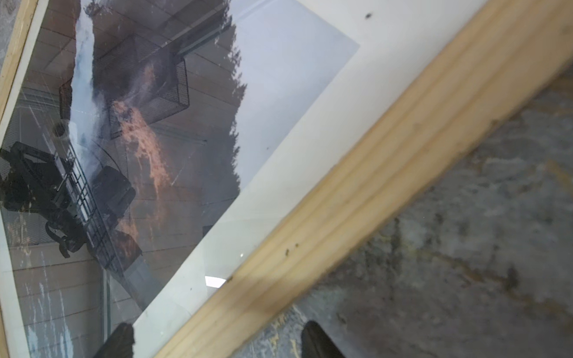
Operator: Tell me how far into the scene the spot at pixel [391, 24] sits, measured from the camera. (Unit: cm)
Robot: approx. 9.5cm
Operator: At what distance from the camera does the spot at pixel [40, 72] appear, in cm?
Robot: approx. 21.3cm
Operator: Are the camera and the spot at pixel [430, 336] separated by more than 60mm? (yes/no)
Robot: yes
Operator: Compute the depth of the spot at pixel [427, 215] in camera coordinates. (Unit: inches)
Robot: approx. 4.0in
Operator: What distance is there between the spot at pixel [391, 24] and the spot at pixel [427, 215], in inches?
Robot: approx. 2.1in
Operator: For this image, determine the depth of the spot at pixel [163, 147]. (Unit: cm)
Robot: approx. 13.9cm
